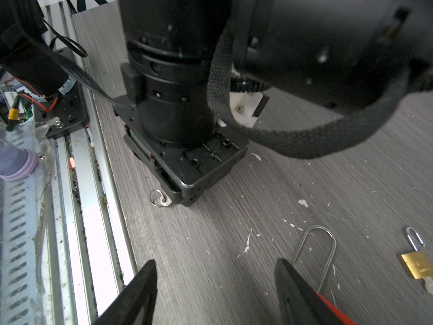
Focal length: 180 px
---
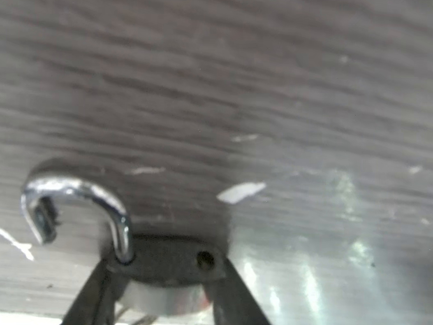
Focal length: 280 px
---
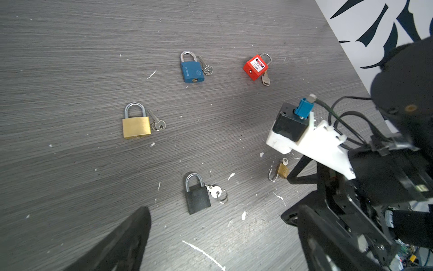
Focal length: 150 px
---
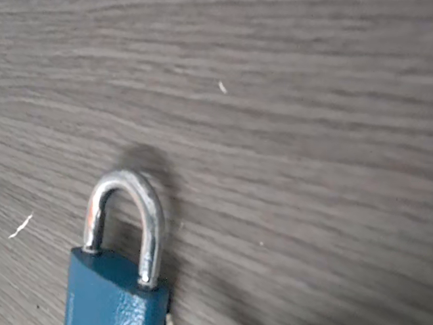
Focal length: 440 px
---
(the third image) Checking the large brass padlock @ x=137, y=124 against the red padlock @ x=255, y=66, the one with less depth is the large brass padlock.
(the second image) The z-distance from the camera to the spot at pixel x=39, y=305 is 0.123m.
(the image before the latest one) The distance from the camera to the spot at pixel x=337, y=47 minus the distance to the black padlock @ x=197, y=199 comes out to 0.341m.
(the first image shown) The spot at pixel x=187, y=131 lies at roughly 0.118m from the camera.
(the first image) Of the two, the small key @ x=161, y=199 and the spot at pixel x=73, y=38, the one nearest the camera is the small key @ x=161, y=199.
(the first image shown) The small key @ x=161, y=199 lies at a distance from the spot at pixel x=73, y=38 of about 0.409m.
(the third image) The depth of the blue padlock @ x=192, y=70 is 0.281m.
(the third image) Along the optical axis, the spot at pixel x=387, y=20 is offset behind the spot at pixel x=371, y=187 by 0.352m.
